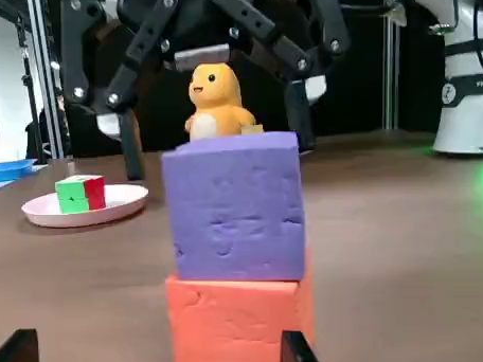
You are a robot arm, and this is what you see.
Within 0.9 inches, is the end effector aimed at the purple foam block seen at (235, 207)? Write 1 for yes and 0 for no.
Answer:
0
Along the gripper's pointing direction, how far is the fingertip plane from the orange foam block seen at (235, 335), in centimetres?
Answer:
about 3.8 centimetres
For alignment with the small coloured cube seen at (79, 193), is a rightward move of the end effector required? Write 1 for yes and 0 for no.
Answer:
0
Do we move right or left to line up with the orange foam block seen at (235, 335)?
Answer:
right
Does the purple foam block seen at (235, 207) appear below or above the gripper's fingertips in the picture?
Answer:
above
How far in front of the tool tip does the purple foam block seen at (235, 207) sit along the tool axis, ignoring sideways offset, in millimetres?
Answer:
about 37 millimetres
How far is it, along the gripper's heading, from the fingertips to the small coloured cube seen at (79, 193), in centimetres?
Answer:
about 40.9 centimetres
